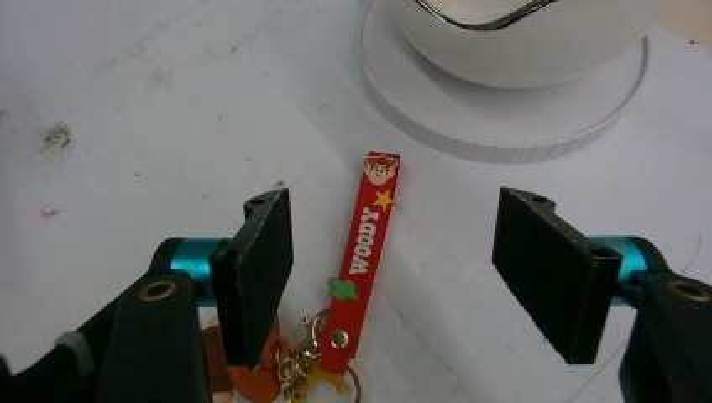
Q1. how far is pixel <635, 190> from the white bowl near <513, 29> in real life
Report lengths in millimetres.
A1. Best guess: 111 mm.

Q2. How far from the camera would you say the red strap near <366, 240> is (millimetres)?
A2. I'd say 175 mm.

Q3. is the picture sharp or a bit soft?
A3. a bit soft and grainy

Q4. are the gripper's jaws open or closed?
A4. open

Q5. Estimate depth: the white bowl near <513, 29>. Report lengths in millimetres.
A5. I'd estimate 138 mm.

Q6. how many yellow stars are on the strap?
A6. there's one yellow star on the strap.

